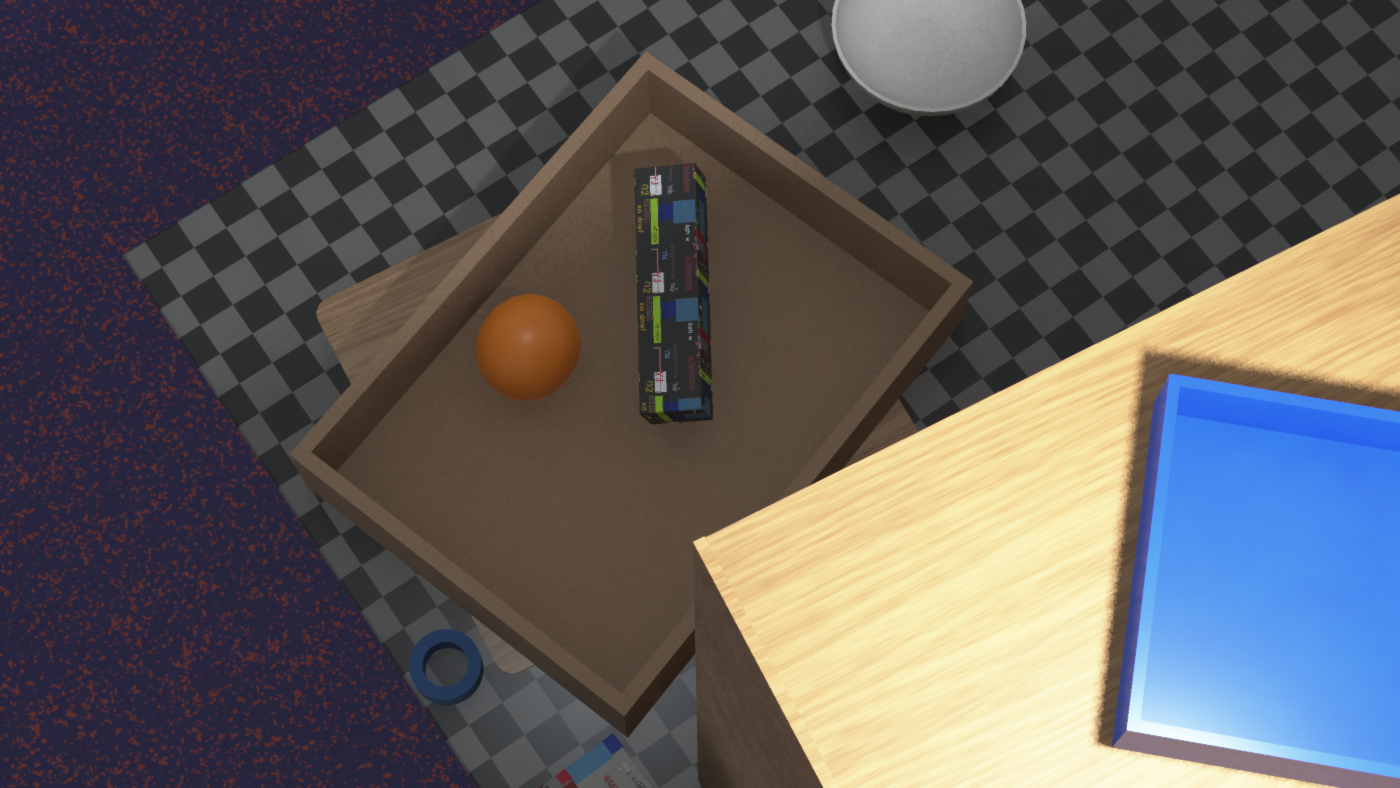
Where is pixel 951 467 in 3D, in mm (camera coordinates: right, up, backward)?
(115, -34, -1064)

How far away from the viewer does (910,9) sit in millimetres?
1821

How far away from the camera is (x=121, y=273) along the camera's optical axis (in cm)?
256.0

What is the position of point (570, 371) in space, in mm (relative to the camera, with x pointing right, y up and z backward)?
(-93, 16, -1681)

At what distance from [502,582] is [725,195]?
1.126ft

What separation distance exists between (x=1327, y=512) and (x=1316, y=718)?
9.5cm

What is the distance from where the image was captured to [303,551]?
8.050ft

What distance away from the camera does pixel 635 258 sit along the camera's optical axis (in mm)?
1754

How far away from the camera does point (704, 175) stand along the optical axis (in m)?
1.78

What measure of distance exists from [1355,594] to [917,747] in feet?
0.69

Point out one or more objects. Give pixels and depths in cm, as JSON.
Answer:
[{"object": "box", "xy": [673, 294], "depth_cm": 168.0}]

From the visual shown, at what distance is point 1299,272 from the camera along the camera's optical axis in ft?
3.60

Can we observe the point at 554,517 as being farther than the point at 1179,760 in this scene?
Yes

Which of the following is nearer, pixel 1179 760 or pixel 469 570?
pixel 1179 760

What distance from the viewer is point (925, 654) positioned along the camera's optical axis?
1.03m

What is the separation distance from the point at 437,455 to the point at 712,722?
43.4 cm

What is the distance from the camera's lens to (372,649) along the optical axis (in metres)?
2.42

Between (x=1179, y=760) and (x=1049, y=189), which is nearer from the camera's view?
(x=1179, y=760)
